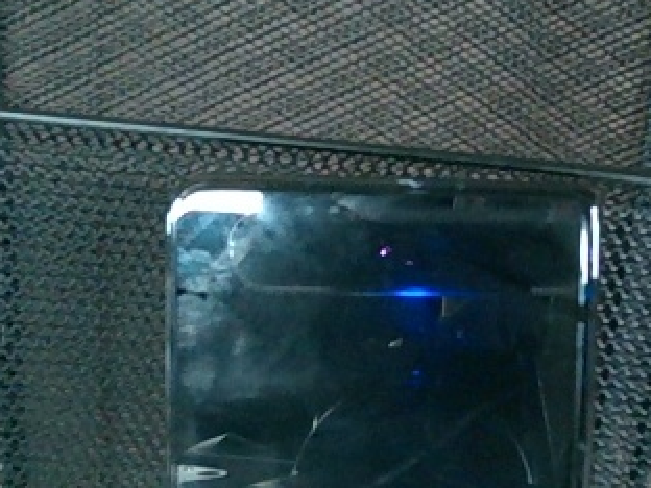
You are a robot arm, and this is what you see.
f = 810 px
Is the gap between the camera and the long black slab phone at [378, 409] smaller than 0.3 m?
Yes.

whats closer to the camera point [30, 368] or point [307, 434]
Point [307, 434] is closest.

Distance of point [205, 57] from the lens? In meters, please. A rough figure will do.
That's 0.30 m.

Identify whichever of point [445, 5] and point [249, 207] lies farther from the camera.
It's point [445, 5].

